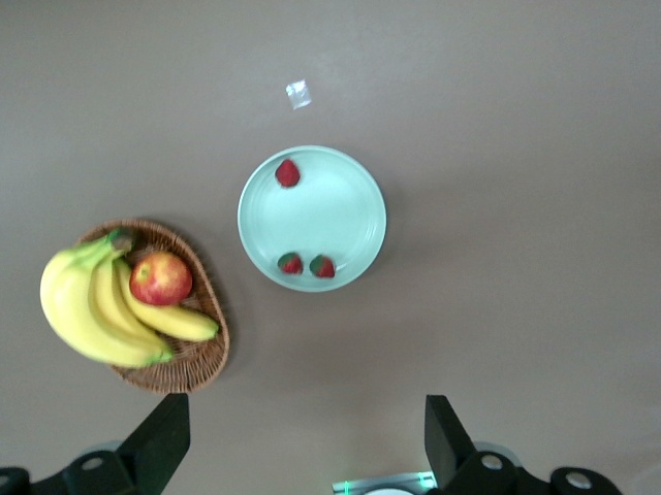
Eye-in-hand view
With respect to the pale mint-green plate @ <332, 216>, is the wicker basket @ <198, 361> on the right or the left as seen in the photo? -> Left
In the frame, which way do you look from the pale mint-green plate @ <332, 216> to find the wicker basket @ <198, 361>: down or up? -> Down
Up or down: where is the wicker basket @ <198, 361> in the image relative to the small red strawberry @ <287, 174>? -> Down
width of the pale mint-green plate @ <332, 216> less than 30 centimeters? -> Yes
